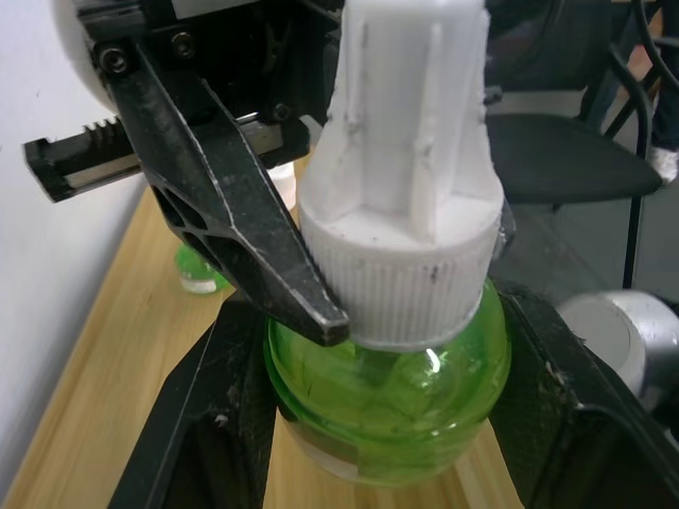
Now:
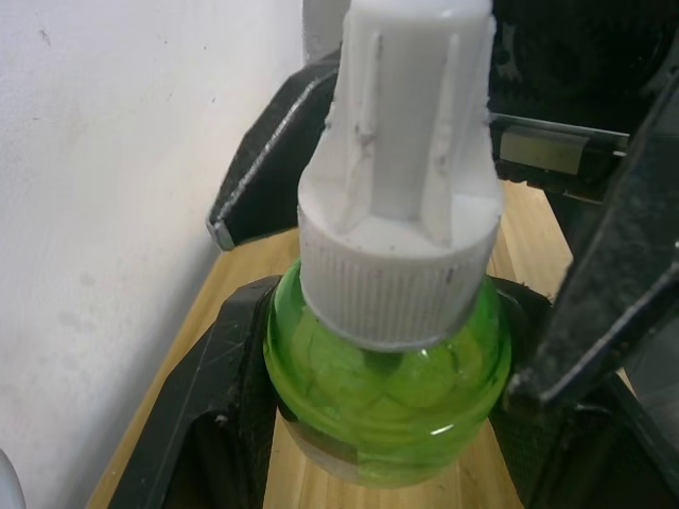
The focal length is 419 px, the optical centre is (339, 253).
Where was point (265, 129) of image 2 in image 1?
moved
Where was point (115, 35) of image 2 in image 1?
out of view
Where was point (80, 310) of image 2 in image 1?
out of view
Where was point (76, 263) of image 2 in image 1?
out of view
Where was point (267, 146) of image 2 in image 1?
moved
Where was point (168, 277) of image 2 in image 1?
[38, 336]
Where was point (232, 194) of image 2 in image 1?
moved
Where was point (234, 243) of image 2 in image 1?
moved
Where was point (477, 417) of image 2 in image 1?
on the gripper
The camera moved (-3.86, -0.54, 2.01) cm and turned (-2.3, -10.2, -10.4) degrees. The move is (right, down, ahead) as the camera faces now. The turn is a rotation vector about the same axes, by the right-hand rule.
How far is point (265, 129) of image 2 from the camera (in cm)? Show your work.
Same point in image 1: it moved, so can't triangulate
Estimated depth: about 6.7 cm
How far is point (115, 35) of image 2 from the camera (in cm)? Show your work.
Same point in image 1: out of view, so can't triangulate
Estimated depth: about 22.9 cm
